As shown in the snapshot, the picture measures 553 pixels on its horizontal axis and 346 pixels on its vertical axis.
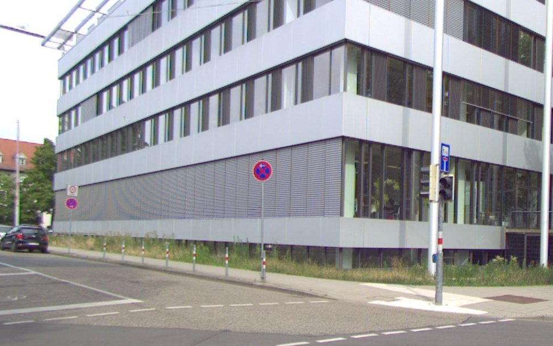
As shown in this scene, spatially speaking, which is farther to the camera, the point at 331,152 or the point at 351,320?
the point at 331,152

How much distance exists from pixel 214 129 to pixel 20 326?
2301 centimetres

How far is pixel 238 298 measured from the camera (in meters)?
12.8

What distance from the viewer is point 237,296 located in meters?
13.1

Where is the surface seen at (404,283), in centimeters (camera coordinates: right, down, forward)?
(374, 310, 1581)

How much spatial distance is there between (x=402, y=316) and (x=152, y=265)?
14.8 metres

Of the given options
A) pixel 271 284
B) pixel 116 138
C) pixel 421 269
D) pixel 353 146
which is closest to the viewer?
pixel 271 284

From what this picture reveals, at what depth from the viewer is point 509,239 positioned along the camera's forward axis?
92.2ft

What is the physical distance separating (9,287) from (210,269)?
7697mm

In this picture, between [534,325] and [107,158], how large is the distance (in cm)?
4180

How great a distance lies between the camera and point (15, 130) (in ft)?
155

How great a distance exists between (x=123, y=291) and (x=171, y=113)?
24.8 metres

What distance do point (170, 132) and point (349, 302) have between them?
26357 millimetres

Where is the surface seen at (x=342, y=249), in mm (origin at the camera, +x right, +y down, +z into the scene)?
(2759, 3025, 22766)

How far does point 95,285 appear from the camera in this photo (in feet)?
48.0

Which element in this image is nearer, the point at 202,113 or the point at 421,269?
the point at 421,269

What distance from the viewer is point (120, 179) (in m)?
44.8

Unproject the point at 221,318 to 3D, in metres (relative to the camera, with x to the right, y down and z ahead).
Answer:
(-0.91, 2.36, 9.41)

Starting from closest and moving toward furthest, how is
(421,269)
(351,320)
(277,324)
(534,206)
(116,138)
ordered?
(277,324) < (351,320) < (421,269) < (534,206) < (116,138)

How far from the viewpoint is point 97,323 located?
29.7 ft

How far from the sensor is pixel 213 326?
338 inches

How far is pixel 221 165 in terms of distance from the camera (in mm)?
30845

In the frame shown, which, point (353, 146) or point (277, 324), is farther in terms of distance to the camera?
point (353, 146)
